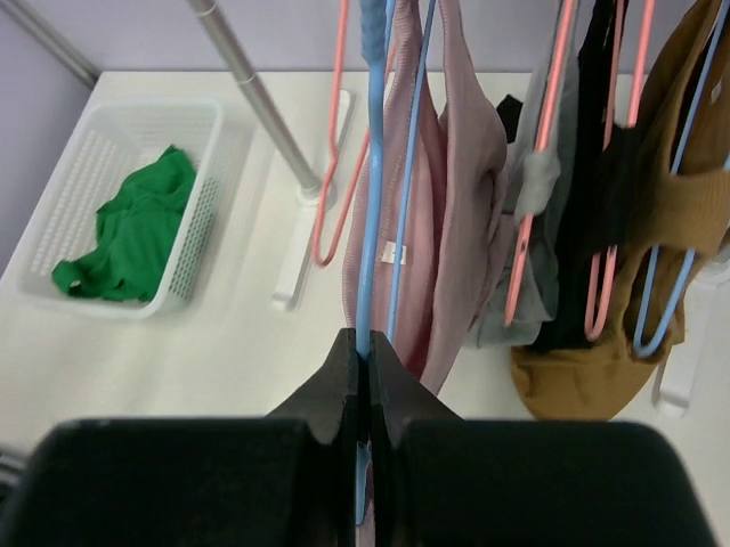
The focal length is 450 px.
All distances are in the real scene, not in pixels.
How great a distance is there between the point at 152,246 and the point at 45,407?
0.303 metres

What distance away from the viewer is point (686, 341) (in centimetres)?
49.5

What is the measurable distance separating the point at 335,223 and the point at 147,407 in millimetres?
376

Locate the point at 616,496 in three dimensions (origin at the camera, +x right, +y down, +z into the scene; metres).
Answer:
(0.017, 0.015, 0.030)

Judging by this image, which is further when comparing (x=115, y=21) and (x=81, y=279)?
(x=115, y=21)

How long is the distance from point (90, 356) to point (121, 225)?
20.9 centimetres

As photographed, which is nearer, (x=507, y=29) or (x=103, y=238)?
(x=507, y=29)

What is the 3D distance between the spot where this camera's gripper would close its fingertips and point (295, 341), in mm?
482

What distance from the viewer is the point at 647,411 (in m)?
0.497

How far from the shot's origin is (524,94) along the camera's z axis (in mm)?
672

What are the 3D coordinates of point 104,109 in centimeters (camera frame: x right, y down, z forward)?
(-43.2, -27.5, 72.0)

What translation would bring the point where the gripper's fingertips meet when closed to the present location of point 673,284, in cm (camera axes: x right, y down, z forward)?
(17.4, -1.6, 10.1)

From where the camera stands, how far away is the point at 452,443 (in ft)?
0.106

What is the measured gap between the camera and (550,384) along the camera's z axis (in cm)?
51.4

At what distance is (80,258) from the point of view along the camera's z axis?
0.698m

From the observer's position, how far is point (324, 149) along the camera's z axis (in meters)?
0.700

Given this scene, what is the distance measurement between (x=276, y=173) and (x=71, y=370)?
17.33 inches

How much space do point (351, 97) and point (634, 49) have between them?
0.410m

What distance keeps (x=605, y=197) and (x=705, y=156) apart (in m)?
0.072

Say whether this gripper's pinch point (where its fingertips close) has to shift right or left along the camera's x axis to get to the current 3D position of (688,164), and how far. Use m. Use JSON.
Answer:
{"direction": "right", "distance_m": 0.199}

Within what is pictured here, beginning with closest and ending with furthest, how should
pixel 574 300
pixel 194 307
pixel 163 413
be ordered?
pixel 574 300 < pixel 163 413 < pixel 194 307

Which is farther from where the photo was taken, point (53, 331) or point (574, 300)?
point (53, 331)

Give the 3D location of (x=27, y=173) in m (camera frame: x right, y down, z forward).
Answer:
(-0.650, -0.199, 0.840)

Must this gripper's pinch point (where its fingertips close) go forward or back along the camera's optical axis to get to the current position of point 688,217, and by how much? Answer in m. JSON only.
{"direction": "forward", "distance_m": 0.074}

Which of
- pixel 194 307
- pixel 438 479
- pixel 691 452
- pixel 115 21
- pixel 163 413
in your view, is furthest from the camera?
pixel 115 21

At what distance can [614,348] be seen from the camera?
470 millimetres

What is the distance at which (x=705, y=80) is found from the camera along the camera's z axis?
0.294 m
